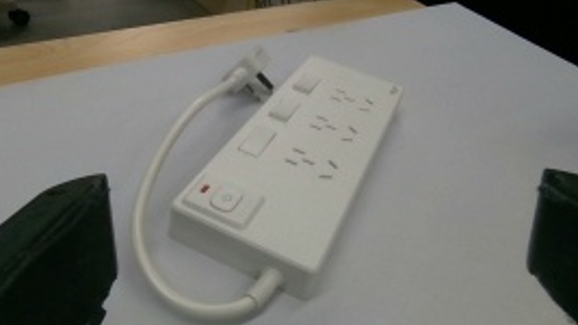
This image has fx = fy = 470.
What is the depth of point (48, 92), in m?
0.350
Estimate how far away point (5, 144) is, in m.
0.302
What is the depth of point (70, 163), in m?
0.297
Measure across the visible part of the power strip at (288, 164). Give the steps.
Physical size ≈ 8.3 cm
Edge pixels: (233, 139), (353, 194)
Apparent size = √((353 - 233)² + (194 - 139)²) = 132 px
